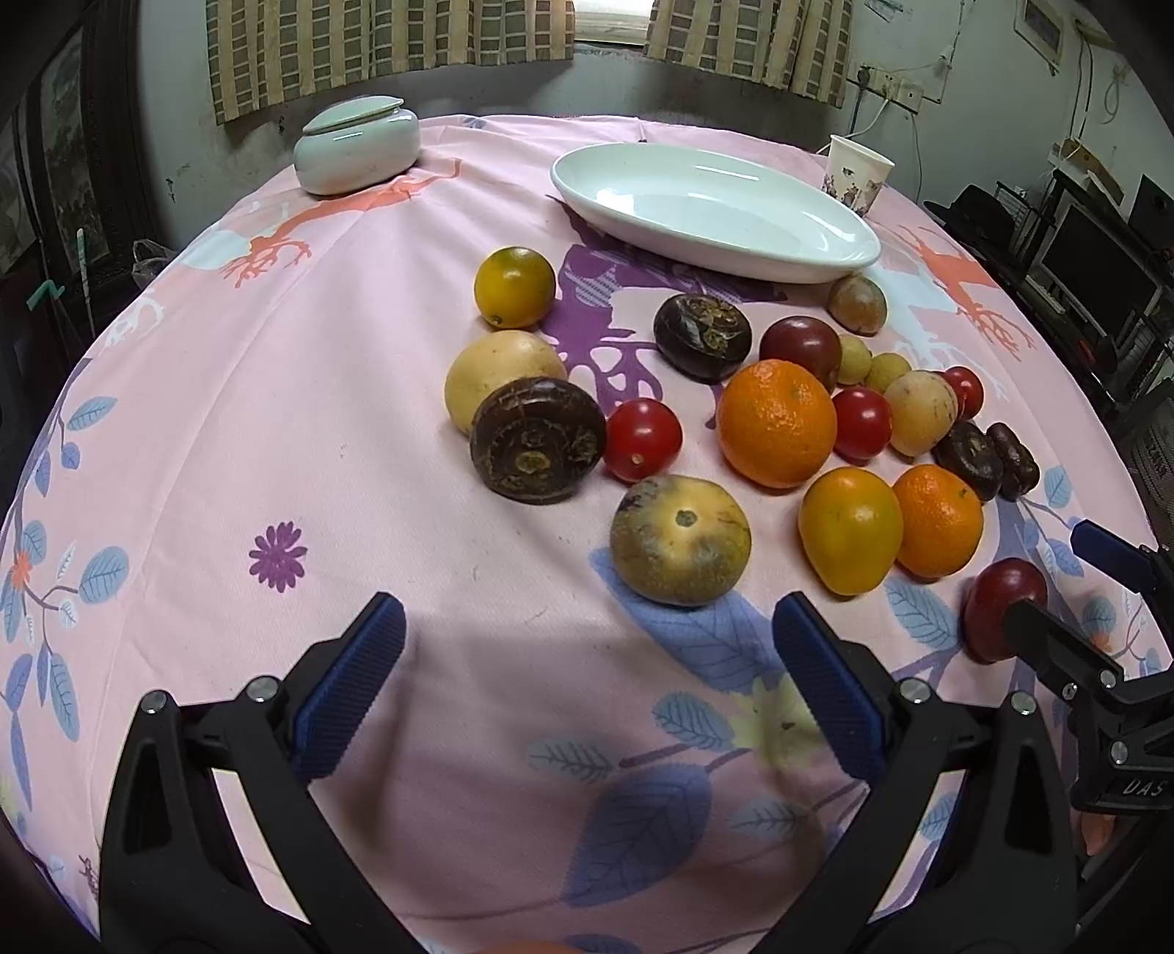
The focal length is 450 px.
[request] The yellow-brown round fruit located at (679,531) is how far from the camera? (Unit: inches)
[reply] 4.7 inches.
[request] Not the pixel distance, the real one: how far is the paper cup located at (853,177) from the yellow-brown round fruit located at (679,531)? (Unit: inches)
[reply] 16.8 inches.
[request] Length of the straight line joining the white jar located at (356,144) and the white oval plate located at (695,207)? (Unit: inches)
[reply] 12.4 inches.
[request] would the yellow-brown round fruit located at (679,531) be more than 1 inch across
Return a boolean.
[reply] True
